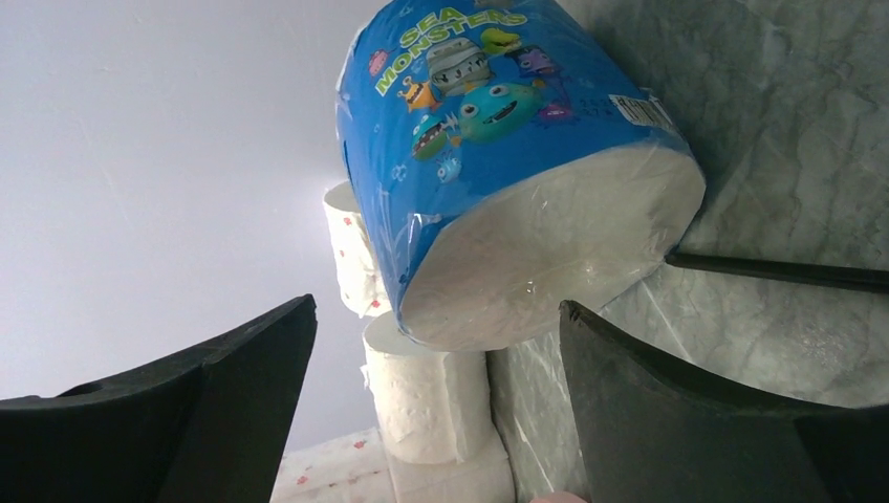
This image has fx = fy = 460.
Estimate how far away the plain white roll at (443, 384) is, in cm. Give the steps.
Real size ~ 9.5 cm
Edge pixels: (373, 394), (487, 378)
Size in pixels = sqrt((487 - 373)**2 + (394 - 378)**2) = 115 px
Distance = focal length * real size / size in pixels = 460 * 9.5 / 115 = 38.0 cm
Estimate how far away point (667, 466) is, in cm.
7.4
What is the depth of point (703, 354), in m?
0.165
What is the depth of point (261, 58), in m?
0.394
